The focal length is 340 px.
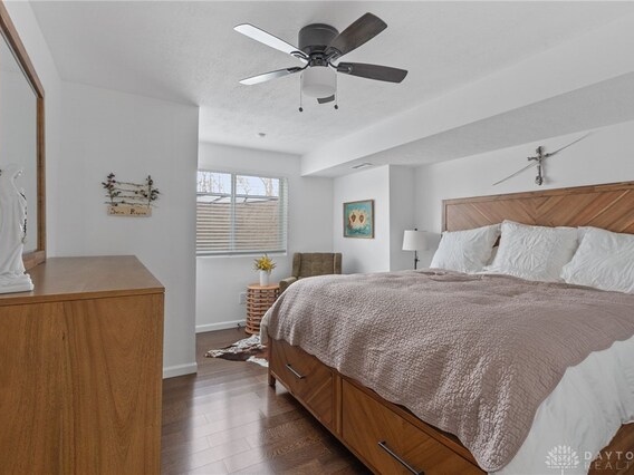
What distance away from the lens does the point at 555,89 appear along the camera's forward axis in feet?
7.01

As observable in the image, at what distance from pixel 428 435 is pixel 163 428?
169 cm

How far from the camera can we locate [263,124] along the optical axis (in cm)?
361

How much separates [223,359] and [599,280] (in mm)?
3167

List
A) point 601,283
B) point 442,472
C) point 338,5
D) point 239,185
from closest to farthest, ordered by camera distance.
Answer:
point 442,472 → point 338,5 → point 601,283 → point 239,185

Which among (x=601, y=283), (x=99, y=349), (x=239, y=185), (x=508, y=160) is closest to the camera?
(x=99, y=349)

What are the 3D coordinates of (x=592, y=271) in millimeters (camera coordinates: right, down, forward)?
(1876, 233, 2319)

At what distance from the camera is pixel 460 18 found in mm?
1834

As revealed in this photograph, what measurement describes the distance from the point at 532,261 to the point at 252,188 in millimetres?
3494

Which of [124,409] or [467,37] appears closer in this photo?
[124,409]

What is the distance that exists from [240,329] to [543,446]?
385cm

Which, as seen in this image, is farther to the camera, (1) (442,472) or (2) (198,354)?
(2) (198,354)

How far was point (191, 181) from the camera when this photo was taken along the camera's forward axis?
10.1 feet

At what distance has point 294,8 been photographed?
177cm

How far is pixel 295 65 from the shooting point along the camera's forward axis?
7.77ft

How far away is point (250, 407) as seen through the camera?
2421 mm

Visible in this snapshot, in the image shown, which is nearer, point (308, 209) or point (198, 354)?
point (198, 354)

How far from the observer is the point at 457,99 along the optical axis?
2.73m

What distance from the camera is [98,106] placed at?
8.91 feet

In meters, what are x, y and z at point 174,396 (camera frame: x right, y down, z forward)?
(-1.10, 1.23, 2.59)

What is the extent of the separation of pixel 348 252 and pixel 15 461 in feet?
14.8

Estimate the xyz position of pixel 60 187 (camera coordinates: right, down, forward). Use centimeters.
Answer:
(-201, -39, 260)

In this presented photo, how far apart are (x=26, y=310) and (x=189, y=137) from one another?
252 cm
